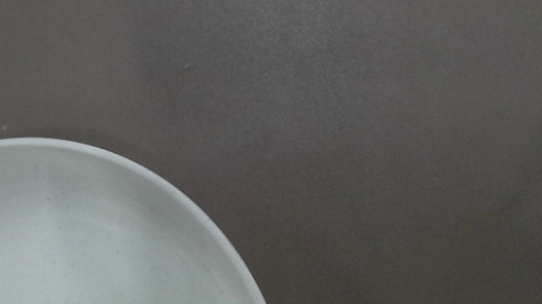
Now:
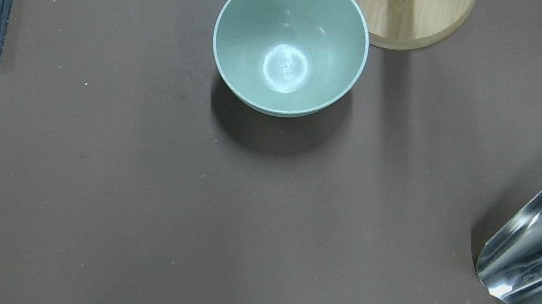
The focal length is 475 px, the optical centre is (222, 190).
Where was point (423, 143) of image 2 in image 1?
out of view
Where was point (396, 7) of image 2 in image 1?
out of view
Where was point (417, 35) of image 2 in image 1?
out of view
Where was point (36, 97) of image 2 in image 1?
out of view
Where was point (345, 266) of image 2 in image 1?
out of view
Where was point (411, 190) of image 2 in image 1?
out of view
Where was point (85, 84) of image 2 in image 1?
out of view
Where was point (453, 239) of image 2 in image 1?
out of view
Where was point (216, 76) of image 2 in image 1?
out of view
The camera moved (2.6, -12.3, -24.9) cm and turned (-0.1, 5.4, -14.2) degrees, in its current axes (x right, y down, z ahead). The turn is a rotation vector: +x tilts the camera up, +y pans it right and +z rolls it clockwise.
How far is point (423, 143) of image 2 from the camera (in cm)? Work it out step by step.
Same point in image 1: out of view, so can't triangulate
Estimated depth ≈ 44.3 cm
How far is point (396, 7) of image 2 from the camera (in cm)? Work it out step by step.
Same point in image 1: out of view, so can't triangulate
Estimated depth ≈ 45.8 cm
